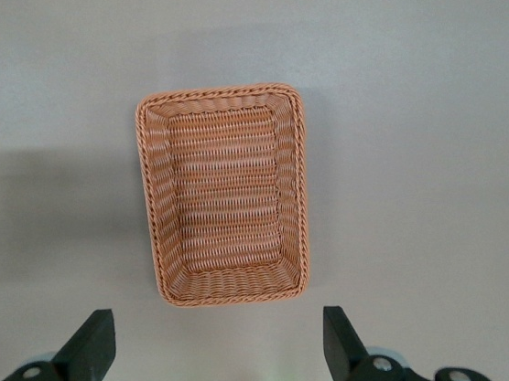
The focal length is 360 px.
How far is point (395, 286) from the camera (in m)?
0.639
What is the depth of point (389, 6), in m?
0.539
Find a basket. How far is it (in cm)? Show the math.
Position in the image: (221, 151)
Edges: (217, 88), (234, 302)
Apparent span = sqrt((234 - 217)**2 + (302 - 88)**2) = 215 px
Physical span ~ 33.3 cm
Distance from the camera = focal length * physical span / apparent span = 360 * 33.3 / 215 = 55.8 cm
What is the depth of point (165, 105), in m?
0.523
